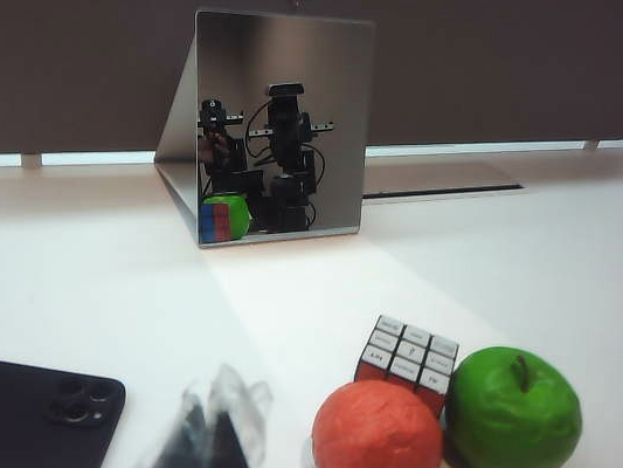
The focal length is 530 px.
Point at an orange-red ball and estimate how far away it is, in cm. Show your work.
Location: (374, 436)
Edges: (312, 438), (441, 438)
Apparent size = 441 − 312 = 129 px
True size ≈ 7.1 cm
Depth = focal length × true size ÷ apparent size = 530 × 7.1 ÷ 129 = 29.2 cm
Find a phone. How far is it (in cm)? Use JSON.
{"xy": [0, 420], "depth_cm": 32.5}
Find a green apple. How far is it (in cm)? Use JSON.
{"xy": [512, 408], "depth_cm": 31.4}
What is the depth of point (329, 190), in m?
0.589
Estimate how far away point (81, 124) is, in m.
0.635
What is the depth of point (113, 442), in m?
0.334
